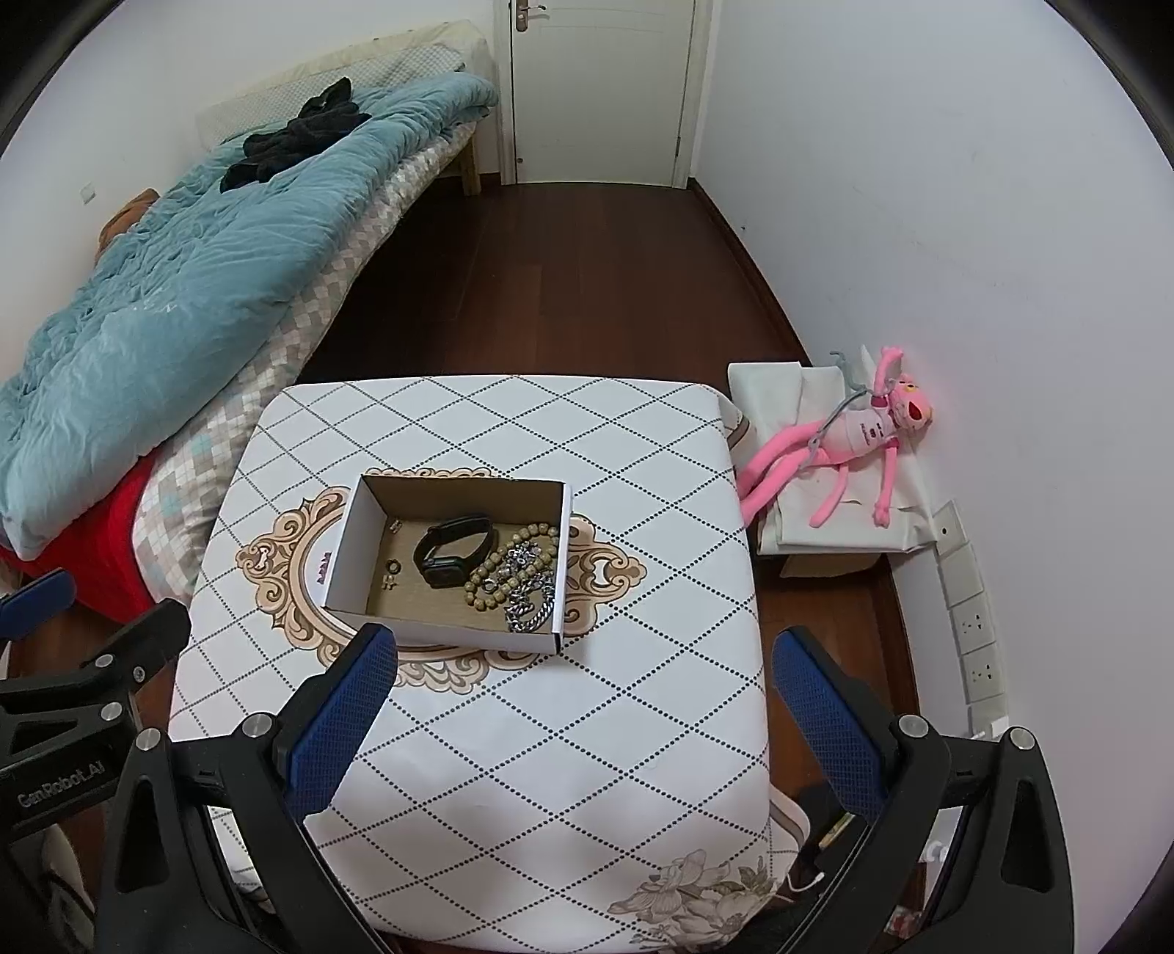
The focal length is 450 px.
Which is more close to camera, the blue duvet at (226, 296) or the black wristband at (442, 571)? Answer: black wristband
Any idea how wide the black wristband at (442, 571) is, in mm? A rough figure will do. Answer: 76
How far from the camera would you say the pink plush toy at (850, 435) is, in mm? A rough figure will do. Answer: 722
